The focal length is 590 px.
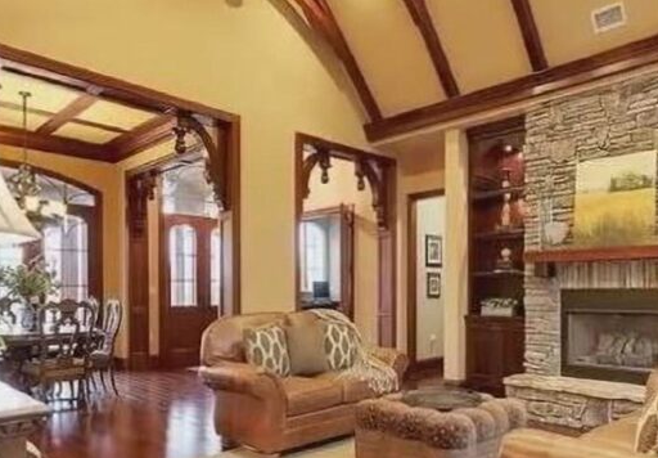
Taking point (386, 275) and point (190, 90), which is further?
point (386, 275)

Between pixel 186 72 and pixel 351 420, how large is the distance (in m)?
3.58

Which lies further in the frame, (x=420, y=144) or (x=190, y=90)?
(x=420, y=144)

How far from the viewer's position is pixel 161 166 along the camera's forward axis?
8.20 m

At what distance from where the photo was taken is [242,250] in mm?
6115

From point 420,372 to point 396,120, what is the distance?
3.35 metres

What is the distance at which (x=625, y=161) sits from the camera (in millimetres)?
5116

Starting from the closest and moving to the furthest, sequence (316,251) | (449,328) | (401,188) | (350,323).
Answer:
(350,323) < (449,328) < (401,188) < (316,251)

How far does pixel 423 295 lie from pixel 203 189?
3996mm

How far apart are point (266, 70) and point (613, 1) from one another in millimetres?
3461

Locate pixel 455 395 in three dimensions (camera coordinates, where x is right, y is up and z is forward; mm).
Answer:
(777, -1019, 3469)

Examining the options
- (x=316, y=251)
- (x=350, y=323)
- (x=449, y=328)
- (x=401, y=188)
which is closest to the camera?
(x=350, y=323)

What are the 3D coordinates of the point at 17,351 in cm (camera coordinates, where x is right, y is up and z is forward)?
(-292, -117, 581)

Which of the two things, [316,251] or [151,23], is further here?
[316,251]

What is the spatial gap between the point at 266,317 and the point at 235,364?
591 millimetres

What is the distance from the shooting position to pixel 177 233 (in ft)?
30.5

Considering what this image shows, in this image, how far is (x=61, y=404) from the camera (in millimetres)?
5965

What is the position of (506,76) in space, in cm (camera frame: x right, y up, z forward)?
(187, 159, 606)

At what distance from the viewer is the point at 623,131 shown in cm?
518

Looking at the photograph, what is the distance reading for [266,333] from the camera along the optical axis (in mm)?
4453

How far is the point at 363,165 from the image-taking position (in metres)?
7.74

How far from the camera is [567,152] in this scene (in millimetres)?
5586

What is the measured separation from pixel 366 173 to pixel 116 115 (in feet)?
10.2
